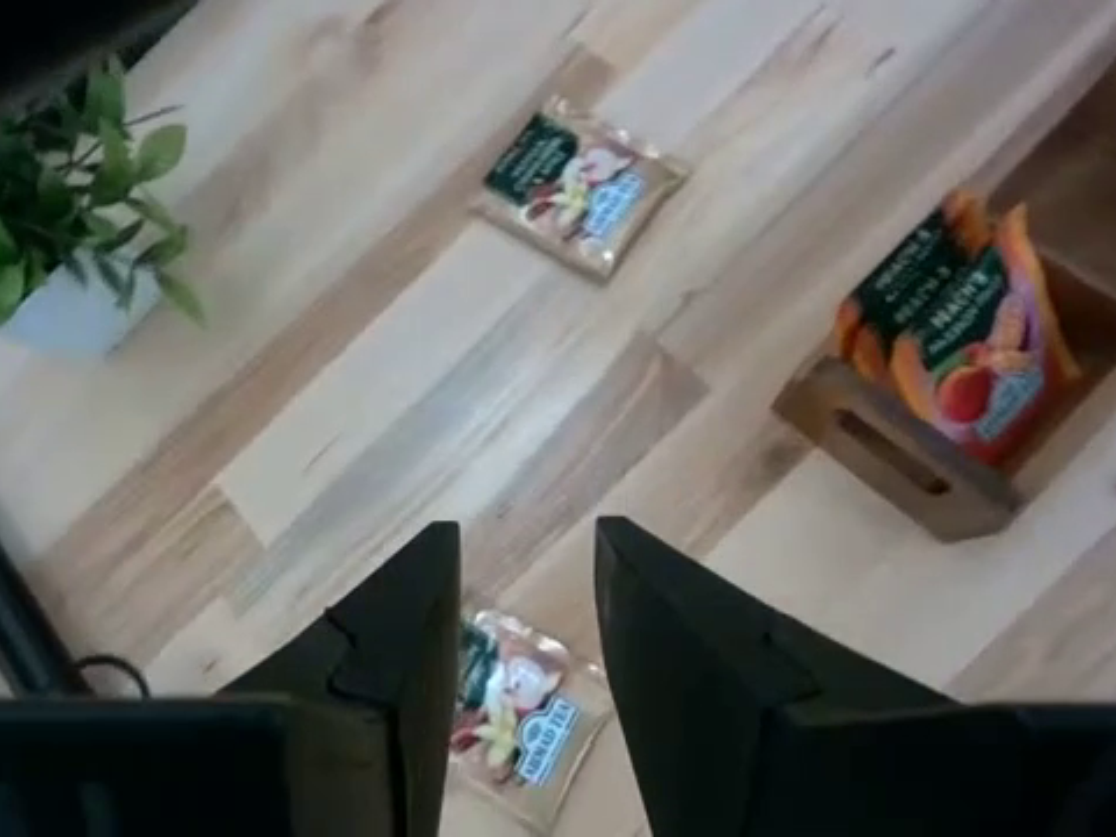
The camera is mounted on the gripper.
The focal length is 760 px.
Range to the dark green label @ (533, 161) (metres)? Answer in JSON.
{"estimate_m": 0.341}

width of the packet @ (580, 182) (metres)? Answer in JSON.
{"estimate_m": 0.073}

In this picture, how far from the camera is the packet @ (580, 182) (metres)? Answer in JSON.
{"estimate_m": 0.332}

